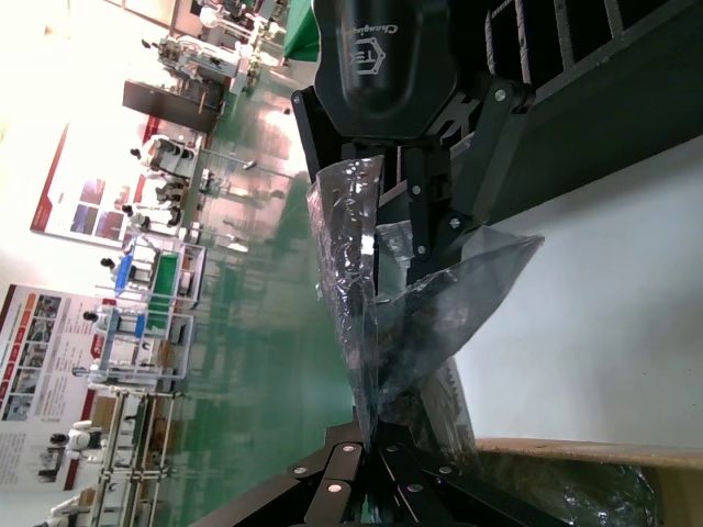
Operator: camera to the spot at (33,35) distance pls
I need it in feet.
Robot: 20.9 ft
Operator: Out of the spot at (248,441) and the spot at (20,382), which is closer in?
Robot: the spot at (248,441)
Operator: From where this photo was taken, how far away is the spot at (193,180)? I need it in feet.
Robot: 15.0 ft
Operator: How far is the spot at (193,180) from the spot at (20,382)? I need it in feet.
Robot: 13.7 ft
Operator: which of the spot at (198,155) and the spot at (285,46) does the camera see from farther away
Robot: the spot at (198,155)
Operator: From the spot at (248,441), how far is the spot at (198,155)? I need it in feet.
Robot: 9.4 ft
